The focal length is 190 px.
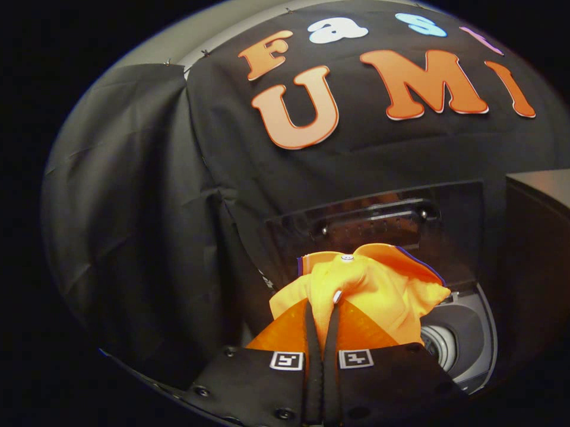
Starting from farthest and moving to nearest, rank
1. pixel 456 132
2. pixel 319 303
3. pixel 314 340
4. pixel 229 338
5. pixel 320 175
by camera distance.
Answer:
pixel 229 338 → pixel 320 175 → pixel 456 132 → pixel 319 303 → pixel 314 340

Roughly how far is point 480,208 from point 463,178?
13.9 centimetres

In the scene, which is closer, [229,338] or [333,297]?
[333,297]

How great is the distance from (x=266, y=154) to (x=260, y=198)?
0.718 ft

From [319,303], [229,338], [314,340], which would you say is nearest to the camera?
[314,340]

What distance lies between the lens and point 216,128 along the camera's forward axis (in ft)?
2.663

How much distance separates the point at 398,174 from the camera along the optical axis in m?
0.527

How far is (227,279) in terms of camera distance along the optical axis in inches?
33.82

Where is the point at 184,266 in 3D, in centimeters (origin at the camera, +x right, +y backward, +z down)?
(-44.6, -74.1, 25.2)

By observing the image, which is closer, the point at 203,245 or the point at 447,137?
the point at 447,137

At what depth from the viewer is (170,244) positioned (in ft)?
2.368

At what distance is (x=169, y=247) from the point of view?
0.716m

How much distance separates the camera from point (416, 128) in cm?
43.7

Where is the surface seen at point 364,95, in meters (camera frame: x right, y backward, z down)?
(0.229, -0.474, -0.443)

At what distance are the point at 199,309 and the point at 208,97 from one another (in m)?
1.189

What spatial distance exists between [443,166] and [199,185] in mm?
945

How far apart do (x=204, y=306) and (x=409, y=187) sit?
1.007 metres

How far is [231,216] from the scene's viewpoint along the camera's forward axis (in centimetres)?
86.8

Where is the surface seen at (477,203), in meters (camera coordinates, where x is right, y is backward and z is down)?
(0.615, -0.399, -0.048)

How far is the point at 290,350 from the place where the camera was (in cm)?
7.3

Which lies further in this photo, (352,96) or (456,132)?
(352,96)

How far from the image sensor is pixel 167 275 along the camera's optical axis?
685mm
